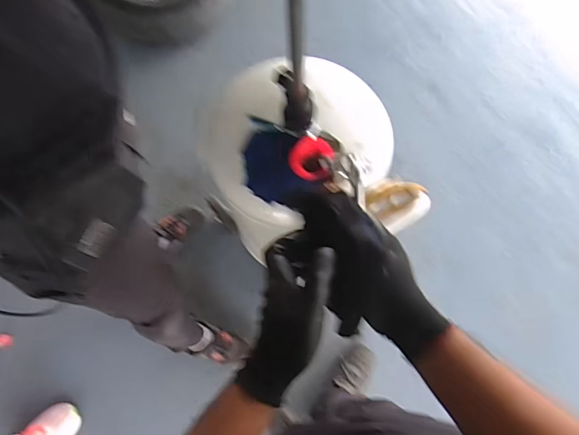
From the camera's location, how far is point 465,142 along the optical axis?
1.616 meters

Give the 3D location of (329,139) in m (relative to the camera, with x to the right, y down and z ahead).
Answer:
(0.075, -0.146, 0.770)

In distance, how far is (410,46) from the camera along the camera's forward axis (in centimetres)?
183.8

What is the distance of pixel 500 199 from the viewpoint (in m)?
1.527

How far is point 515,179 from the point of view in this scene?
1565mm

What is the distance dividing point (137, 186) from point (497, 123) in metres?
1.549

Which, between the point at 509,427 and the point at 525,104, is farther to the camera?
the point at 525,104

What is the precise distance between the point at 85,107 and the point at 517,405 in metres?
0.604

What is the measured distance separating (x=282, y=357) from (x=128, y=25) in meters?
1.768

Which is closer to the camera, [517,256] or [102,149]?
[102,149]

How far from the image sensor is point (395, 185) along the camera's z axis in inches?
32.73

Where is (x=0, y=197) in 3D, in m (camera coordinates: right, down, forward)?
(-0.346, -0.023, 0.497)

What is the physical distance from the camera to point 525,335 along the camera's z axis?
149.0cm

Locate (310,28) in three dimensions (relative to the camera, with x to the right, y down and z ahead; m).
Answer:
(0.094, -0.843, 1.826)

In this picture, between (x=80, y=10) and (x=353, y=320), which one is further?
(x=80, y=10)

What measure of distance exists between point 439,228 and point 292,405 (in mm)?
864

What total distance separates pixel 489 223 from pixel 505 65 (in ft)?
2.562

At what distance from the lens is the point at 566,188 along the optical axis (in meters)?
1.544

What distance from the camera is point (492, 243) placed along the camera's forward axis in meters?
1.547

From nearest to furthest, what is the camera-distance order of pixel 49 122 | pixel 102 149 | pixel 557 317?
pixel 49 122, pixel 102 149, pixel 557 317

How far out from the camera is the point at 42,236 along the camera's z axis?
539mm

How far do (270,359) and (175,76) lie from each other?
5.652 ft

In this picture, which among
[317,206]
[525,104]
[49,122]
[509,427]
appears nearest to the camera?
[509,427]
